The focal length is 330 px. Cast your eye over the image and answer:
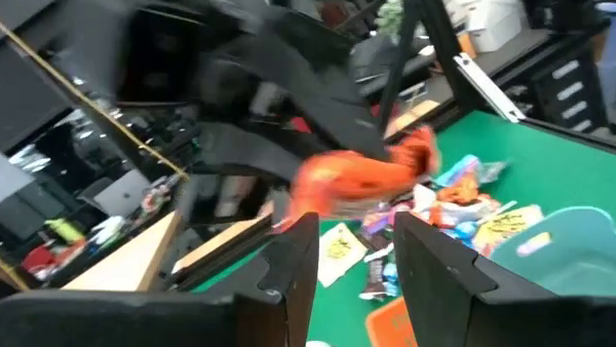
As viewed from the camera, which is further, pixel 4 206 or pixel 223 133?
pixel 4 206

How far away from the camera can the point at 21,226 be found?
3.006 meters

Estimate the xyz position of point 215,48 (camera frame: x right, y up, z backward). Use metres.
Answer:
(-0.045, 0.060, -0.162)

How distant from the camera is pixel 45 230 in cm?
232.6

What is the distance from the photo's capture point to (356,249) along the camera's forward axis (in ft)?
1.562

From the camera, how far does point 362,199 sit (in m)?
0.118

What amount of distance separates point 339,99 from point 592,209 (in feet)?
0.829

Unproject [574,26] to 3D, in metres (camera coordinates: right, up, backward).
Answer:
(0.480, 0.265, -0.579)

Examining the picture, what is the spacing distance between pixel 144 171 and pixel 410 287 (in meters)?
2.441

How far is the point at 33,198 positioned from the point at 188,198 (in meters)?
3.722

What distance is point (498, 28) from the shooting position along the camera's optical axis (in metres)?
2.718

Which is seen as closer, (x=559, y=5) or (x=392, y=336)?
(x=392, y=336)

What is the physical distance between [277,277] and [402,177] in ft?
0.248

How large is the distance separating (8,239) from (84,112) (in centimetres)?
127.4

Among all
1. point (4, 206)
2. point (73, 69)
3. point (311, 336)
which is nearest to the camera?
point (73, 69)

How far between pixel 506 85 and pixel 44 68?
341.6 centimetres

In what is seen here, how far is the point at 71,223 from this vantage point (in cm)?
236.1

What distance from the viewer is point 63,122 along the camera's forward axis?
3.060 metres

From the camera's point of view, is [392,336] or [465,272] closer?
[465,272]

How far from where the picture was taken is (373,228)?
18.90 inches

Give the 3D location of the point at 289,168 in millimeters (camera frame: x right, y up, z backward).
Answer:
(-8, 2, -150)

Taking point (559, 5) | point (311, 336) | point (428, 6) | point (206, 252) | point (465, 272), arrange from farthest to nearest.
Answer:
point (206, 252), point (559, 5), point (428, 6), point (311, 336), point (465, 272)

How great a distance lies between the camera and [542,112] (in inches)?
24.01
